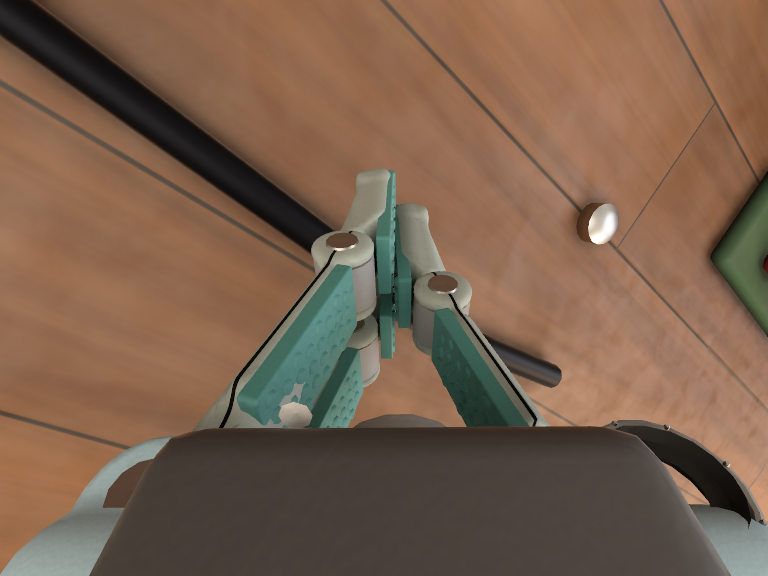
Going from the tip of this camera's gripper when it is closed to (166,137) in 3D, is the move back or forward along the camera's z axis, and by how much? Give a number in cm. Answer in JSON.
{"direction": "forward", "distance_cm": 2.1}

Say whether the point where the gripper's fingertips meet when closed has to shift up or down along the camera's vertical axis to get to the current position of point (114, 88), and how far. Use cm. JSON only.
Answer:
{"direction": "up", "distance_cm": 6.1}

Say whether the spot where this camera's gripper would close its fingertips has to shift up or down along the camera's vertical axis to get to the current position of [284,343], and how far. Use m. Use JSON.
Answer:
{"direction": "down", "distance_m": 0.024}

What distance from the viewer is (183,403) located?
20.1cm

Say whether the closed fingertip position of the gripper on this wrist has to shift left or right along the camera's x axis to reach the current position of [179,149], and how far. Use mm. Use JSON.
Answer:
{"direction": "left", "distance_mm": 88}

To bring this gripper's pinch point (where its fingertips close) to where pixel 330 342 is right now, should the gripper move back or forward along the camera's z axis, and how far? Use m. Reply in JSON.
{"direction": "back", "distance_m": 0.055}

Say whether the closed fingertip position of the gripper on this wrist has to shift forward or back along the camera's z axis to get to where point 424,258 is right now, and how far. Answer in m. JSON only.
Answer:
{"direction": "back", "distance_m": 0.024}

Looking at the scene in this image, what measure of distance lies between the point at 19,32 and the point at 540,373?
31.0 cm

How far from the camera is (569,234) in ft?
0.868

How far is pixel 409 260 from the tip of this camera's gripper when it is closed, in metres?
0.025

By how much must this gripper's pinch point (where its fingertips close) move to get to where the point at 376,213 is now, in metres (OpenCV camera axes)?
(-0.005, -0.006, -0.030)

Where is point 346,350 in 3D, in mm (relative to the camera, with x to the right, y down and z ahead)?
(-10, 16, 98)

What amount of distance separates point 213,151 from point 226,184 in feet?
0.046

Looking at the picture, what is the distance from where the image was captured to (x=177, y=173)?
6.80 inches

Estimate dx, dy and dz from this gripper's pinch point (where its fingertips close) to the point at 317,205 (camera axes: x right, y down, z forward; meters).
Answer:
(-0.038, -0.029, 0.067)

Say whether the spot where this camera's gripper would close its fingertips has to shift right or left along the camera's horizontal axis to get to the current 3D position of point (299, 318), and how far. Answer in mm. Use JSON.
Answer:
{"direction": "left", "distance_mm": 19}

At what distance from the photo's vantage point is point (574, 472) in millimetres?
21

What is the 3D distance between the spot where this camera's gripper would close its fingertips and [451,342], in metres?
0.056

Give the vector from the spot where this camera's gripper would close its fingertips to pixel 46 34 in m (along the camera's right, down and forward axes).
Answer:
(-0.122, -0.075, 0.001)
